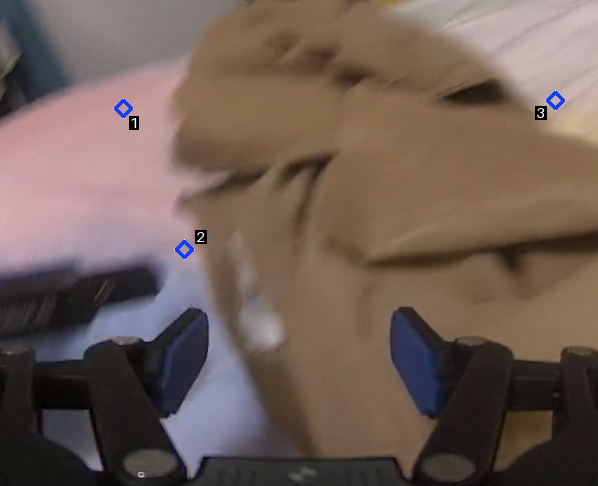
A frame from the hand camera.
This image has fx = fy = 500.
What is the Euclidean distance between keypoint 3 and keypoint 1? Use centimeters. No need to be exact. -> 42
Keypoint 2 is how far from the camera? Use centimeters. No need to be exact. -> 31
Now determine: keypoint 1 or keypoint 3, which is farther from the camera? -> keypoint 1
